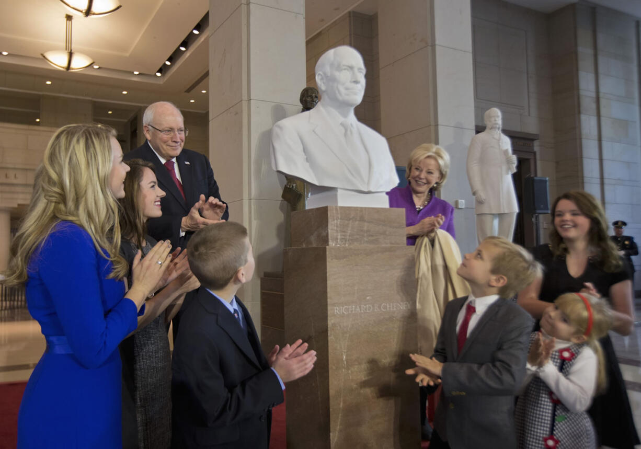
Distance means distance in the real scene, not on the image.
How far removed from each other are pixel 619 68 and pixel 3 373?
12.1 meters

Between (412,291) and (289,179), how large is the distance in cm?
258

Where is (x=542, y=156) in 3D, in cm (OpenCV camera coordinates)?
(454, -139, 1030)

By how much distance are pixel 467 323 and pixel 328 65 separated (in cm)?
141

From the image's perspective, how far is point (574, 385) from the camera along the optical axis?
1.81 meters

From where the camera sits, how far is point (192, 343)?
5.24 ft

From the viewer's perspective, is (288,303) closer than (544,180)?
Yes

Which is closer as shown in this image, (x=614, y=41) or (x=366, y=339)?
(x=366, y=339)

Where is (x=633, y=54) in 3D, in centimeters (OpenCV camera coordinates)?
(691, -374, 1112)

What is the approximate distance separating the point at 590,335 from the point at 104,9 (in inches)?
338

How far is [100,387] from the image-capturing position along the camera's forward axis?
1453mm

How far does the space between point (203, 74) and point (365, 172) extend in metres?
10.8

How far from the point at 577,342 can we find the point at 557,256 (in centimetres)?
52

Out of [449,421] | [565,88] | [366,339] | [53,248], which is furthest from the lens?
[565,88]

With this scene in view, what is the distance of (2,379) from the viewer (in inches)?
186

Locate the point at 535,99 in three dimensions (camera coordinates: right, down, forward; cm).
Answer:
(438, -254, 1027)

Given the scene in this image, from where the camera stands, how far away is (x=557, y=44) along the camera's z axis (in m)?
10.4

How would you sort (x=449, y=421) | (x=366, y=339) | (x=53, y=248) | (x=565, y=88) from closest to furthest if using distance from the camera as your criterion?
1. (x=53, y=248)
2. (x=449, y=421)
3. (x=366, y=339)
4. (x=565, y=88)

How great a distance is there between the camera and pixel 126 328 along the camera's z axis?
1.45m

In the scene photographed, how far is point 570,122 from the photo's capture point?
33.6 ft

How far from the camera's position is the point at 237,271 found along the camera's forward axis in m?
1.72

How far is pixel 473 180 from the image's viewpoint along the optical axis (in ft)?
18.3

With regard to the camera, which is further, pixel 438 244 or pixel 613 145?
pixel 613 145
